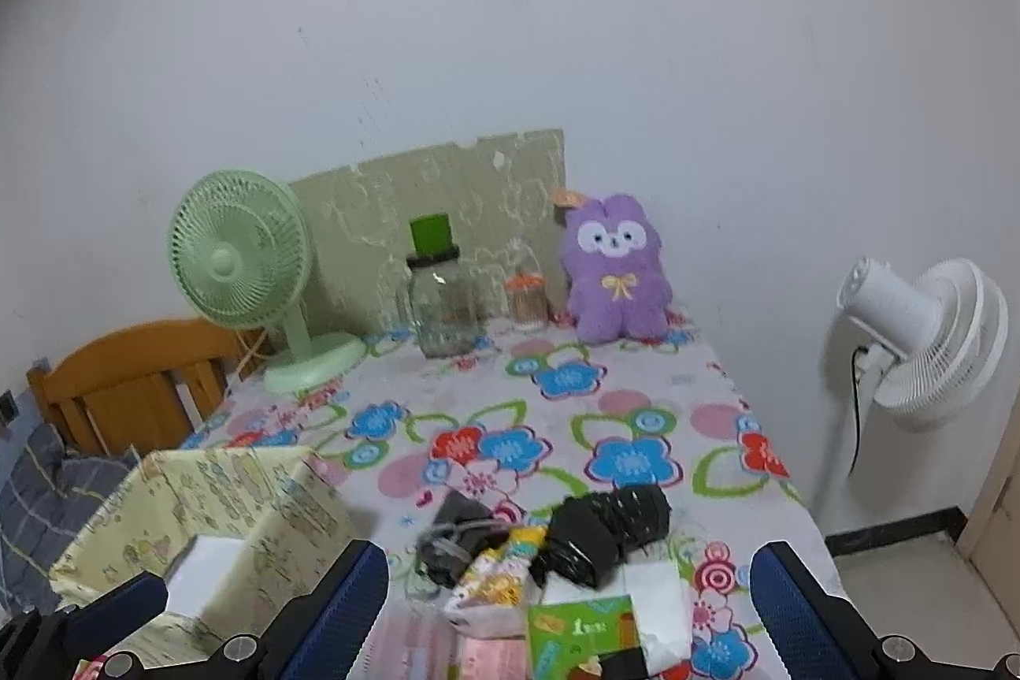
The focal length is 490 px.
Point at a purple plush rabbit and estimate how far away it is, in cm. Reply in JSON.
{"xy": [609, 251], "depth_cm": 60.0}
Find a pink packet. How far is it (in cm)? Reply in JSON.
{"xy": [491, 671], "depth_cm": 23.8}
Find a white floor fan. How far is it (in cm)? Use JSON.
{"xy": [936, 330], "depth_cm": 54.5}
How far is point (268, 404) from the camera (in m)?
0.580
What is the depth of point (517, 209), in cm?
67.3
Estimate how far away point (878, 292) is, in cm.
56.1
